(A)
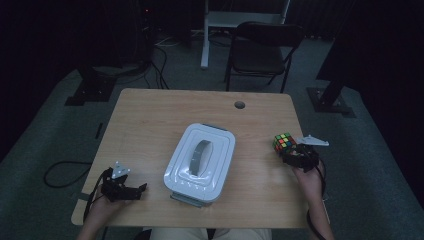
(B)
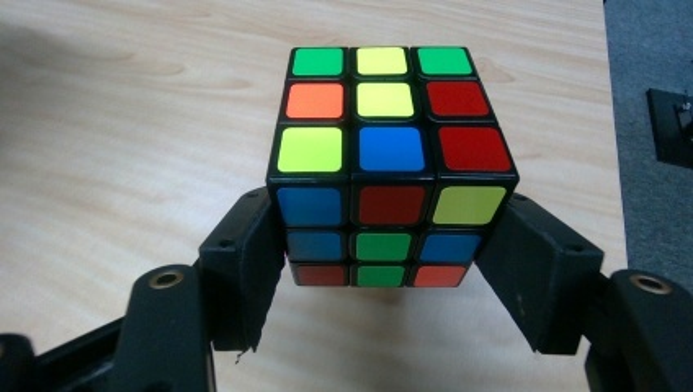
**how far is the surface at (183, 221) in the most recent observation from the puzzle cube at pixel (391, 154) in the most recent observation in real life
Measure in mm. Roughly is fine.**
About 140 mm.

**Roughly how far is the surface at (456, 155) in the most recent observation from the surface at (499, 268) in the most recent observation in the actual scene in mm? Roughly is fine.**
About 31 mm.

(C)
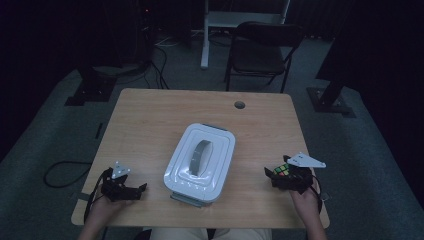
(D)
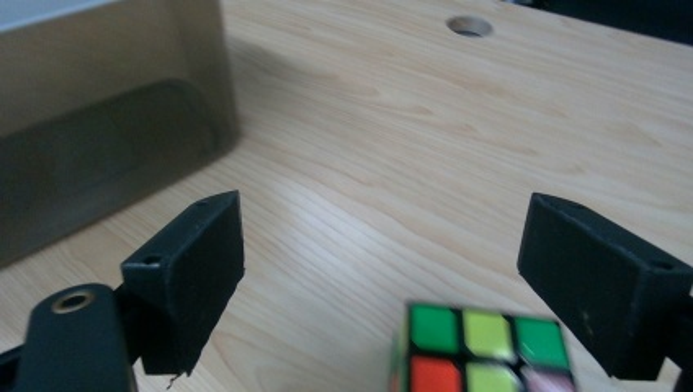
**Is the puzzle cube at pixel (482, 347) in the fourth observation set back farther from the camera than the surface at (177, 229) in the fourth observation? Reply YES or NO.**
YES.

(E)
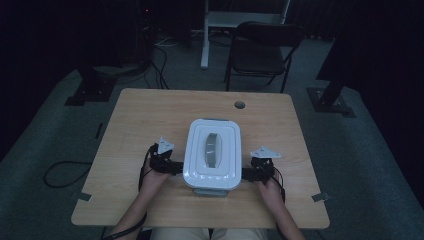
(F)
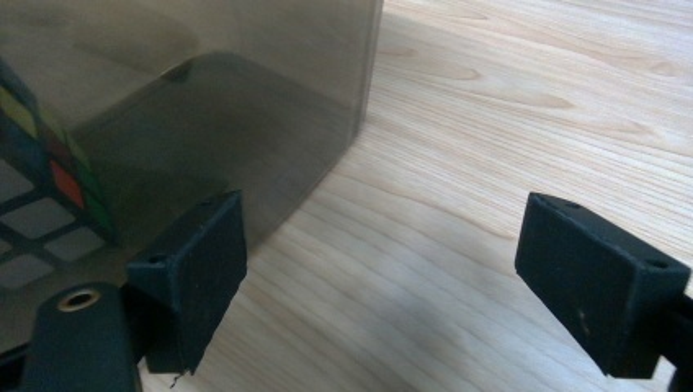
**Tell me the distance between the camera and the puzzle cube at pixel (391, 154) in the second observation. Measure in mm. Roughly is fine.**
About 73 mm.

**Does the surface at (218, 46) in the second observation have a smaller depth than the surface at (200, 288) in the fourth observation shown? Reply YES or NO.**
NO.

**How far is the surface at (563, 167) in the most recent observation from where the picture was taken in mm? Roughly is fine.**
About 163 mm.

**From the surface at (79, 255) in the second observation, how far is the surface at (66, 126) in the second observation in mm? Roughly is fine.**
About 93 mm.

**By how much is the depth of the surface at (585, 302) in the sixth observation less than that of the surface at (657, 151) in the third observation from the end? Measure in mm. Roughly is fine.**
192 mm.

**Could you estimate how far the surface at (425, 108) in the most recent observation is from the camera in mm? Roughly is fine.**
About 188 mm.

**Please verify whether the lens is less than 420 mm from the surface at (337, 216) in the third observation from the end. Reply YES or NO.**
YES.

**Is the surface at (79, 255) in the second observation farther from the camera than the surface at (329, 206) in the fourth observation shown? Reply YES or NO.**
NO.

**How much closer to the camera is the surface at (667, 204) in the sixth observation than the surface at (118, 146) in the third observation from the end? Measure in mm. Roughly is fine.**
60 mm.

